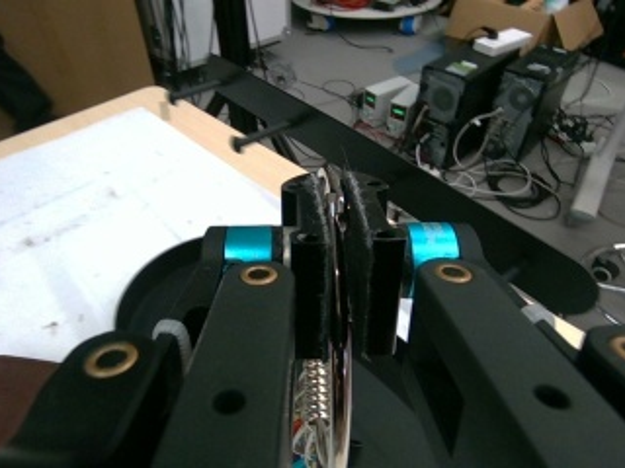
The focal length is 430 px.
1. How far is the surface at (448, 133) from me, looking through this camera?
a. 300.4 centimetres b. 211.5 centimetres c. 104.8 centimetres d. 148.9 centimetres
d. 148.9 centimetres
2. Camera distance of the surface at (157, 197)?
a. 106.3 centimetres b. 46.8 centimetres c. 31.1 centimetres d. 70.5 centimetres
b. 46.8 centimetres
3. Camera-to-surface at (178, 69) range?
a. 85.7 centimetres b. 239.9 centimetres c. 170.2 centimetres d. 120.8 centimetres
d. 120.8 centimetres
